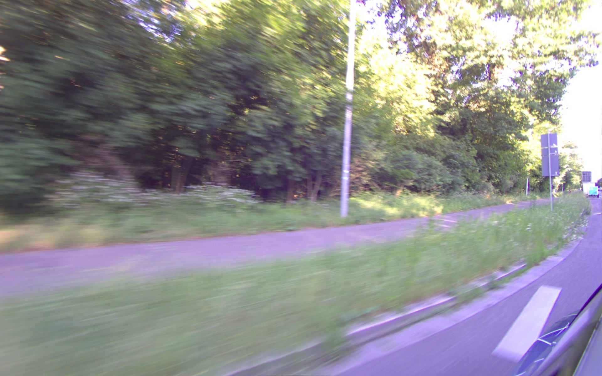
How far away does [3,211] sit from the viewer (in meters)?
6.83

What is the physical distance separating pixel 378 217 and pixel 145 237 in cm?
713

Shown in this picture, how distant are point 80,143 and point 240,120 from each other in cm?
416

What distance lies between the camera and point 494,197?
22.4 m

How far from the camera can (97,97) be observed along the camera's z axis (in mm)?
6244

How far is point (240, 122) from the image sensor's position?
947 cm

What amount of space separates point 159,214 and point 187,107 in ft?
8.59

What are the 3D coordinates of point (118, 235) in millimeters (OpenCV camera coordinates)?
(-3483, 969, 6083)

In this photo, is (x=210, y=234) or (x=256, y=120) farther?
(x=256, y=120)

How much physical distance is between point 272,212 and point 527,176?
36.0 metres

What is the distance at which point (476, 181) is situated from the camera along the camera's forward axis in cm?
2242

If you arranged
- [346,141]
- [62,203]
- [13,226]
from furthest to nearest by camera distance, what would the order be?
[346,141], [62,203], [13,226]

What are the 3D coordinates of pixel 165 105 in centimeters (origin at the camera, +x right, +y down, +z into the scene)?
(-310, -178, 732)

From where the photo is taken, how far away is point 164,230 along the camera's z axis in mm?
6717

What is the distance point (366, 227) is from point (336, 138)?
123 inches

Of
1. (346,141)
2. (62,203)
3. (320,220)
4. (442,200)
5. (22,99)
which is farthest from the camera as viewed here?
(442,200)

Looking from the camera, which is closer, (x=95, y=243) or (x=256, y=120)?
(x=95, y=243)

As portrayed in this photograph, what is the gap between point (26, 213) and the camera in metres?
6.89

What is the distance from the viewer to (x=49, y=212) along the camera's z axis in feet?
19.9

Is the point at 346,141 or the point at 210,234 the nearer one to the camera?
the point at 210,234

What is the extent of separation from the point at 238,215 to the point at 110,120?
3645 millimetres

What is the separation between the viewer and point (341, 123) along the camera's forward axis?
10.5m

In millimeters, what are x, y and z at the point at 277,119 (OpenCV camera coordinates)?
(-561, -1745, 8673)
